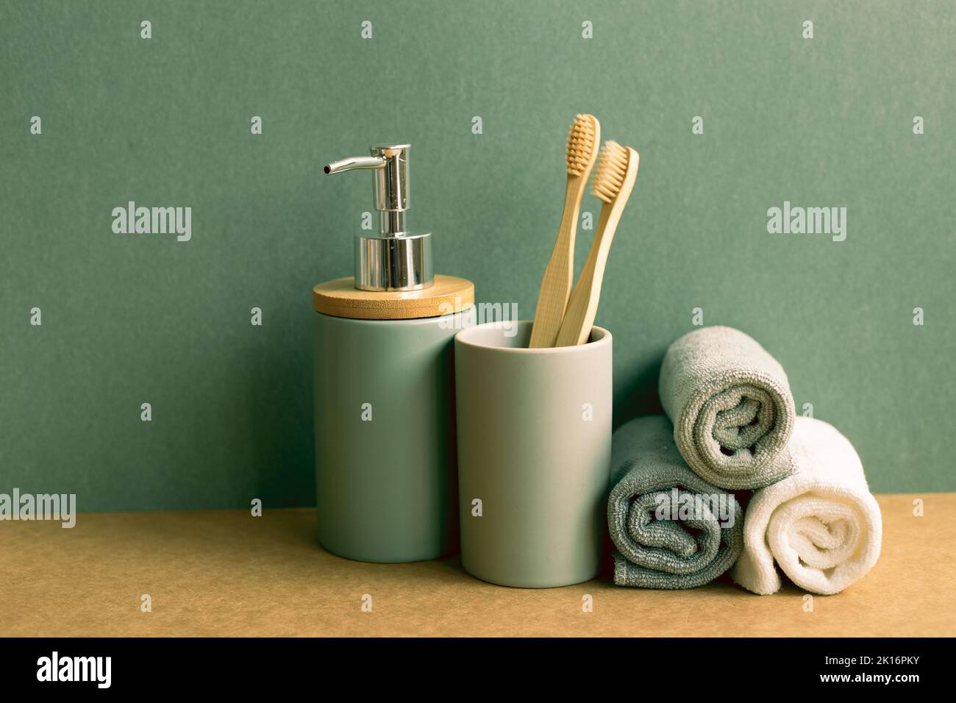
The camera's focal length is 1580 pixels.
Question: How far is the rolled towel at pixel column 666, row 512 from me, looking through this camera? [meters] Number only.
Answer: 0.685

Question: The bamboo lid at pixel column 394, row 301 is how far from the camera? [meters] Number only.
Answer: 0.701

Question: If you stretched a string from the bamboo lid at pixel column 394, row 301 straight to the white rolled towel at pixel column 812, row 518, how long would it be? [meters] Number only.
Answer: 0.206

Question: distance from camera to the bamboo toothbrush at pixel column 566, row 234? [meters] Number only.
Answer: 0.711

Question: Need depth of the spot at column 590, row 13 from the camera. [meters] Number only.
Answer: 0.756

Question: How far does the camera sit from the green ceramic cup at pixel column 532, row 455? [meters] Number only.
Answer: 0.681

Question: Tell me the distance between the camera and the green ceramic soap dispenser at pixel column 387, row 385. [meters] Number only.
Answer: 0.705

